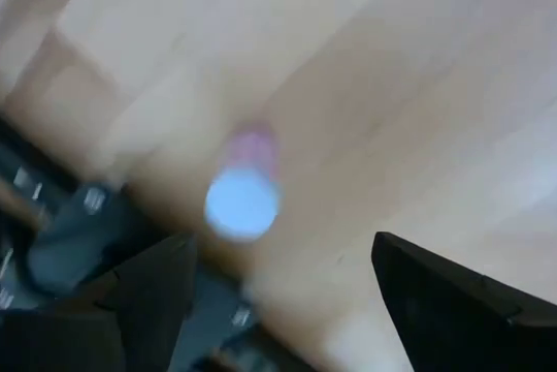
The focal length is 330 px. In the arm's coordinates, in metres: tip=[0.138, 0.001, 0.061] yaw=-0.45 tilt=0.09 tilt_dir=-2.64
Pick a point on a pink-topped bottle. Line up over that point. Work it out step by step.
Pink-topped bottle: at (244, 196)
Where the gripper would land: (282, 163)
Offset right in the image ~ -0.016 m
Offset up in the image ~ 0.009 m (as if seen from straight overhead; perspective puts the point's pixel below the landing spot)
Image right, in the arm's axes = (cos(yaw), sin(yaw)) = (cos(-0.45), sin(-0.45)) = (0.900, -0.435)
Image up, in the arm's axes = (-sin(yaw), cos(yaw)) = (0.435, 0.900)
Move = offset right * image right + offset up * image up = -0.016 * (0.900, -0.435) + 0.009 * (0.435, 0.900) = (-0.010, 0.015) m
Goal = tip + move = (0.138, 0.001) + (-0.010, 0.015) = (0.128, 0.016) m
Length of the move = sqrt((-0.010)**2 + 0.015**2) = 0.018 m
Lined up already (within 0.02 m)? 0.018 < 0.02, so yes
